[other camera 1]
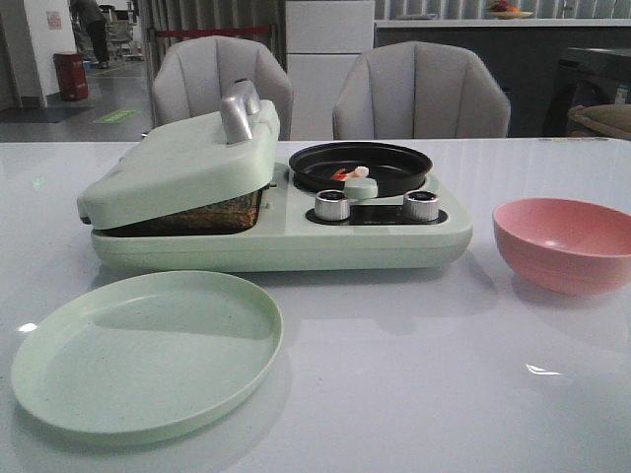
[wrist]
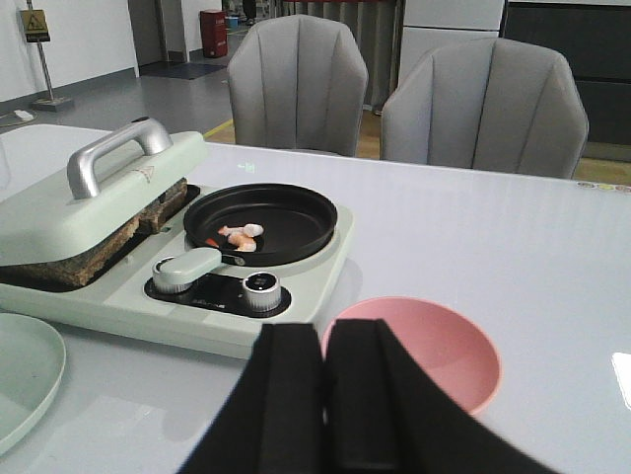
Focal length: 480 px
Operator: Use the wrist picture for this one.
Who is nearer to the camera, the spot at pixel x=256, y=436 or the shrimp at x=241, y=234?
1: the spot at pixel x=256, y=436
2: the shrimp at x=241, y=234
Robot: 1: the spot at pixel x=256, y=436
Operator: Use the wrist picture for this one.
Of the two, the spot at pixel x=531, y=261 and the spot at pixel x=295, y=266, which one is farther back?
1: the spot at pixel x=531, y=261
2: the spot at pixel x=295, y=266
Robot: 1: the spot at pixel x=531, y=261
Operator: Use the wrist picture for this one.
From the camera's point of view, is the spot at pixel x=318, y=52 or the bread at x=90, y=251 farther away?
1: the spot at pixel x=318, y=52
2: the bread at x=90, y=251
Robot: 1: the spot at pixel x=318, y=52
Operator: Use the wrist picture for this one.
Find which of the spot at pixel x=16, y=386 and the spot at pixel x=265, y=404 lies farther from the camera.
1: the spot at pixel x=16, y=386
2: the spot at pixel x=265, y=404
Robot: 1: the spot at pixel x=16, y=386
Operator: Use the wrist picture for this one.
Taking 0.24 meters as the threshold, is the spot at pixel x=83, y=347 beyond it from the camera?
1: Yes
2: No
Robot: 1: Yes
